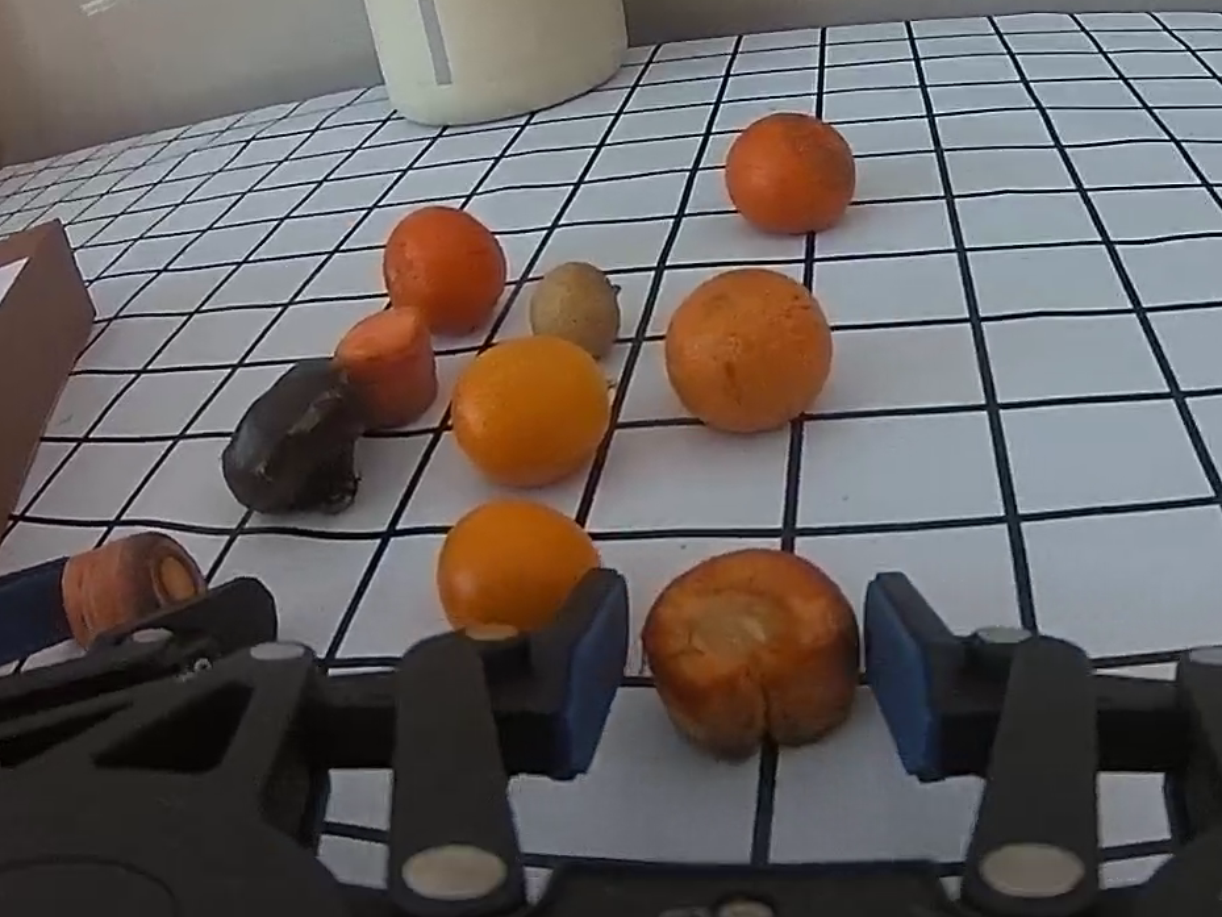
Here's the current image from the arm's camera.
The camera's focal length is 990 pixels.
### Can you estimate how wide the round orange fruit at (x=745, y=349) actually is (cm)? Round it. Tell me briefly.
About 4 cm, judging by the image.

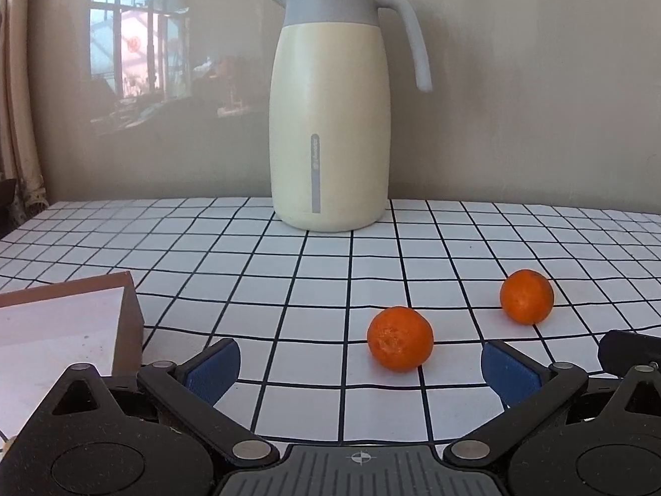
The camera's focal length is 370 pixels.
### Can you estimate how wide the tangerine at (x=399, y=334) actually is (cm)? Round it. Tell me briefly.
About 4 cm, judging by the image.

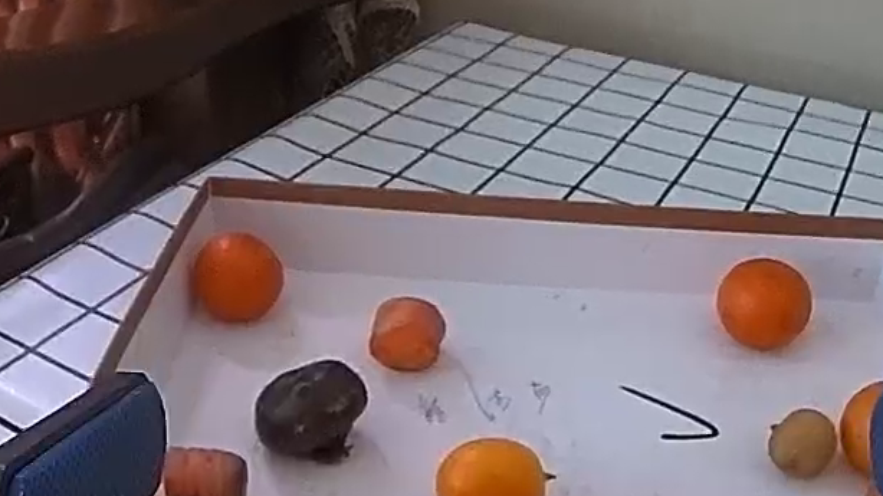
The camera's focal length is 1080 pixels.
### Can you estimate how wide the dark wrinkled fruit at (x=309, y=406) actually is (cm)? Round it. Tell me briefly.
About 4 cm, judging by the image.

